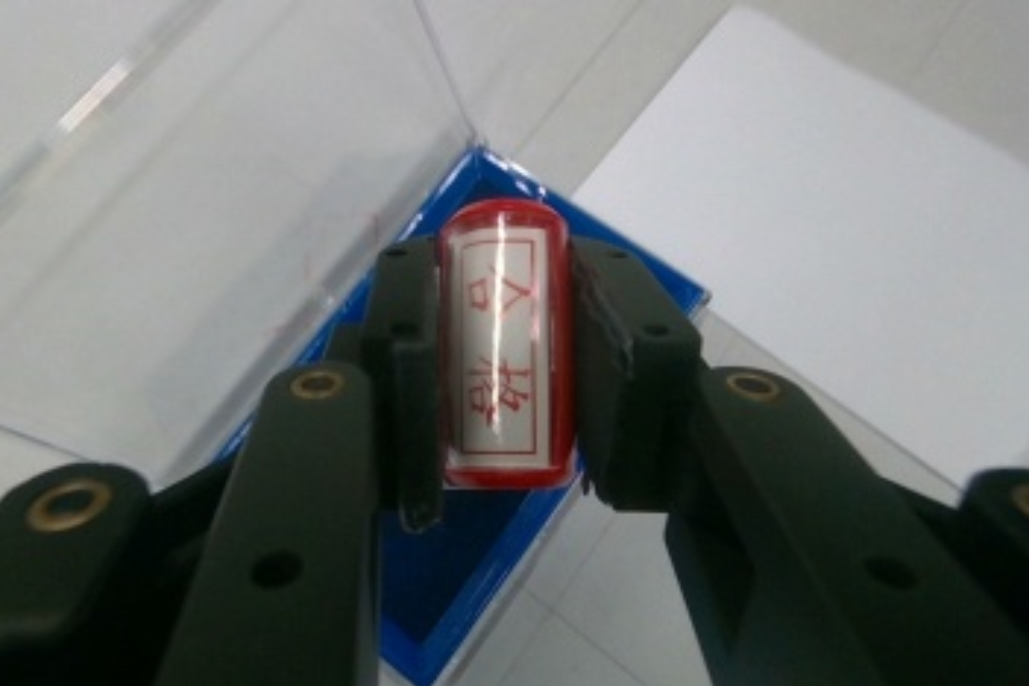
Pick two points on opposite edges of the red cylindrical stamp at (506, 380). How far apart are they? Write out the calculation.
Actual size ~ 4.7 cm
Edges: (502, 200), (509, 487)
Apparent size = sqrt((509 - 502)**2 + (487 - 200)**2) = 287 px
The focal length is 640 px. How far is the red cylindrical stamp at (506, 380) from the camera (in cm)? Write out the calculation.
Distance from the camera = focal length * actual size / apparent size = 640 * 4.7 / 287 = 10.5 cm
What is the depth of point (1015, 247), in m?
0.20
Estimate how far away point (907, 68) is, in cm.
21.6
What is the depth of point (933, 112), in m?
0.21
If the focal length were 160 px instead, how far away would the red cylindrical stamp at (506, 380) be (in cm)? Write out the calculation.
Distance from the camera = focal length * actual size / apparent size = 160 * 4.7 / 287 = 2.6 cm
